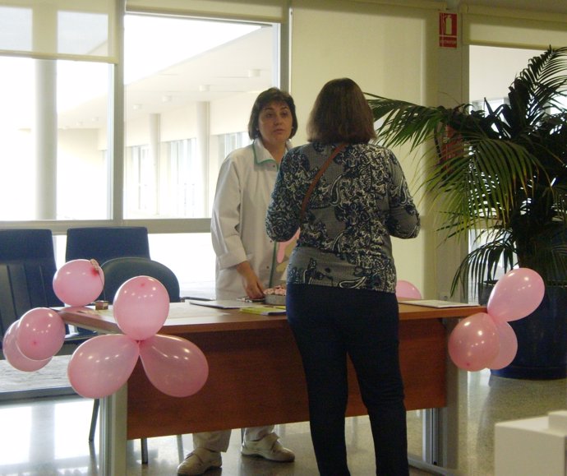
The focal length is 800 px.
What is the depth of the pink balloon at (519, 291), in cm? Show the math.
Edge pixels: (490, 294), (544, 294)
Physical size ~ 18.6 cm
Apparent size = 544 - 490 = 54 px
Distance = focal length * physical size / apparent size = 800 * 18.6 / 54 = 275.6 cm
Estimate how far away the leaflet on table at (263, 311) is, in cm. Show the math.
Edge pixels: (239, 310), (285, 310)
Physical size ~ 15.1 cm
Apparent size = 285 - 239 = 46 px
Distance = focal length * physical size / apparent size = 800 * 15.1 / 46 = 262.6 cm
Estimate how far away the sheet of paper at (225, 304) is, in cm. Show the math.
Edge pixels: (190, 303), (263, 304)
Physical size ~ 26.0 cm
Apparent size = sqrt((263 - 190)**2 + (304 - 303)**2) = 73 px
Distance = focal length * physical size / apparent size = 800 * 26.0 / 73 = 284.9 cm
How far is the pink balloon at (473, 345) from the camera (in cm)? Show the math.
Edge pixels: (477, 313), (477, 371)
Physical size ~ 19.6 cm
Apparent size = 371 - 313 = 58 px
Distance = focal length * physical size / apparent size = 800 * 19.6 / 58 = 270.3 cm
